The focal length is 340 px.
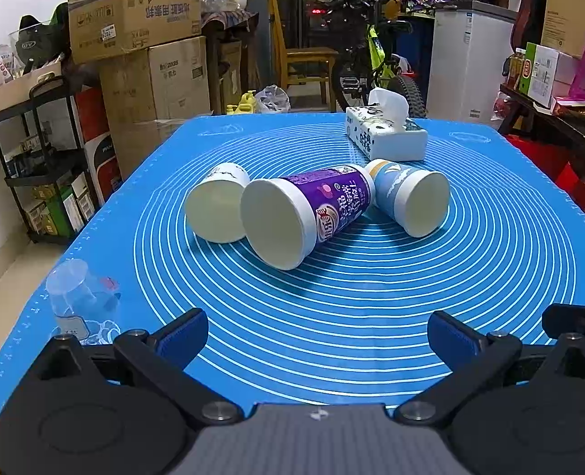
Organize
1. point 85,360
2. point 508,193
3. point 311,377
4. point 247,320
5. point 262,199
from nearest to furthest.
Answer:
point 85,360, point 311,377, point 247,320, point 262,199, point 508,193

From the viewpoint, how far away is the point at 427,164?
47.5 centimetres

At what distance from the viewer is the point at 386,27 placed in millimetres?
957

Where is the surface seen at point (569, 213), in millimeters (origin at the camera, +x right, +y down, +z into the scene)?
(390, -33, 358)

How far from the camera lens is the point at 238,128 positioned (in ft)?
2.047

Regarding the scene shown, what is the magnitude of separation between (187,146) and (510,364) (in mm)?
578

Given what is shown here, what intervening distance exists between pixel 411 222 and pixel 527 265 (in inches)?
5.34

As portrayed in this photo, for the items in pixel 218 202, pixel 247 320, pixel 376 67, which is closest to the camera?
pixel 247 320

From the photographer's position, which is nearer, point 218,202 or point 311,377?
point 311,377

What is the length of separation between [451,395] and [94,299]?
10.44 inches

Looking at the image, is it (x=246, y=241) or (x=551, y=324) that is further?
(x=246, y=241)

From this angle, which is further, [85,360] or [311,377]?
[311,377]

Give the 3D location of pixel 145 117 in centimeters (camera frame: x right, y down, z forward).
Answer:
(-50.4, -39.9, 101.2)

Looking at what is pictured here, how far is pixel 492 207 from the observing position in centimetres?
37.5

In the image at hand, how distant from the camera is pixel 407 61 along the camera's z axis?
211.2 cm

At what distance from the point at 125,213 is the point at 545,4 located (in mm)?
1453

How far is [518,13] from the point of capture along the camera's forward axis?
36.34 inches

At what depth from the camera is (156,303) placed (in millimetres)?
273

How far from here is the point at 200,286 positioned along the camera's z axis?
0.289m

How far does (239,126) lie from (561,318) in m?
0.622

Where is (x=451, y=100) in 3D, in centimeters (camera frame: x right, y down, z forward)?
(83.5, -73.3, 153.8)

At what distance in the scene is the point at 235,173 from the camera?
1.101ft

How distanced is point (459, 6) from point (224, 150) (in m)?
1.531
